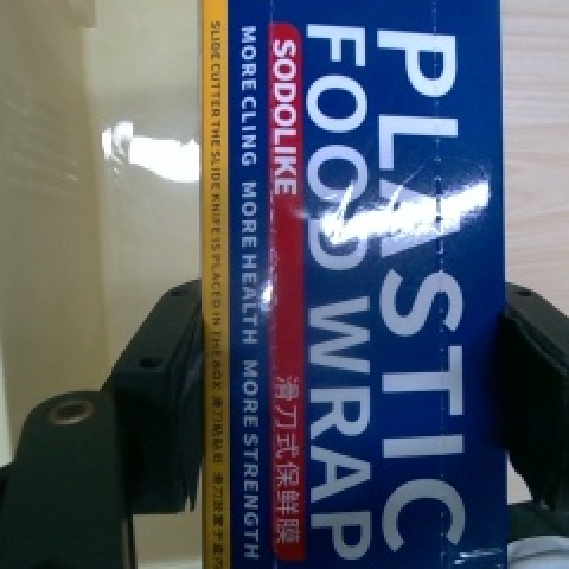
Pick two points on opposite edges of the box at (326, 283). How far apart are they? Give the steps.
True size ≈ 5.2 cm
Edge pixels: (205, 285), (501, 282)
Apparent size = sqrt((501 - 205)^2 + (285 - 282)^2) = 296 px
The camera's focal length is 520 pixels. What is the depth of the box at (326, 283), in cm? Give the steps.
Depth = focal length * true size / apparent size = 520 * 5.2 / 296 = 9.1 cm
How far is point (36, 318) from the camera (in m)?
0.224
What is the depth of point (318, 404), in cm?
8.7
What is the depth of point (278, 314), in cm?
8.8
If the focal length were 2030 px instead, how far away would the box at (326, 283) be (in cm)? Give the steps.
Depth = focal length * true size / apparent size = 2030 * 5.2 / 296 = 35.7 cm
